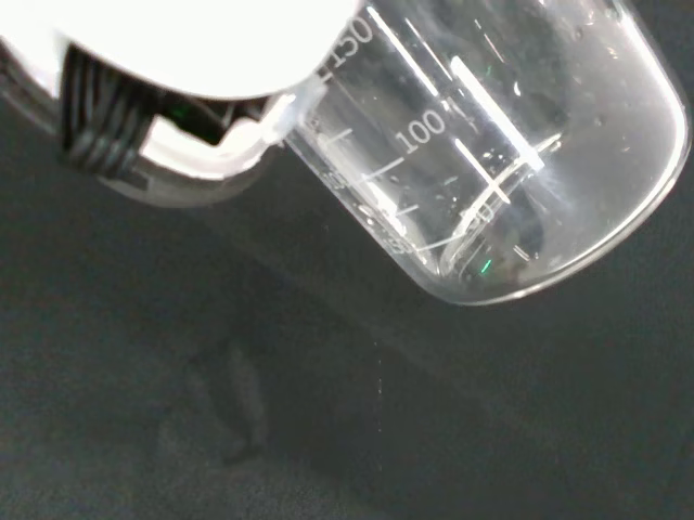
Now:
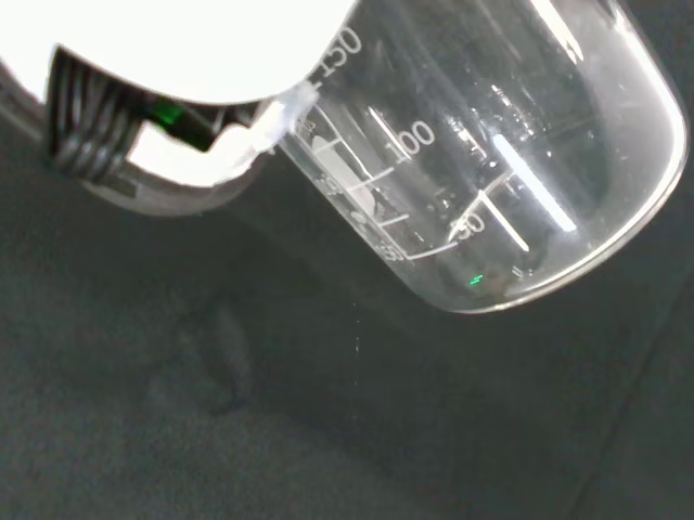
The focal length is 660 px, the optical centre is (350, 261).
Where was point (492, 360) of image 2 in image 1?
[527, 403]
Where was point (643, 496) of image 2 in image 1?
out of view
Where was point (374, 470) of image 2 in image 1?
out of view
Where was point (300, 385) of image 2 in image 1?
[319, 430]
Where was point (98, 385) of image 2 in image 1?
[105, 431]
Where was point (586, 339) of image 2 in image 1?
[629, 380]
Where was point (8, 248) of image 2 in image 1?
[16, 289]
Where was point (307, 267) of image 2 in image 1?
[322, 304]
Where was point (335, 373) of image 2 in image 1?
[356, 417]
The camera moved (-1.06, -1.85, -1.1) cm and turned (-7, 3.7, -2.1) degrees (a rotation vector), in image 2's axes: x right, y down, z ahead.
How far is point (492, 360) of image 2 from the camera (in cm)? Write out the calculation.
Match in image 1: (527, 403)
Lens distortion: small
With the camera's turn undone = (527, 403) rotated by (7, -3.7, 2.1) degrees = (475, 324)
Disparity in y = 324 − 360 = -36 px
Pixels from centre = 324 − 261 = 63 px
Depth = (focal length × move down − pixels from centre × move ahead) / disparity = (660 × (-1.85) − 63 × (-1.1)) / (-36) = (-1221 − (-69.3)) / (-36) = -1151.7 / (-36) = 32.0 cm
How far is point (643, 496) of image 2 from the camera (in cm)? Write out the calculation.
Match in image 1: out of view, so can't triangulate
Depth by eye ≈ 37.4 cm
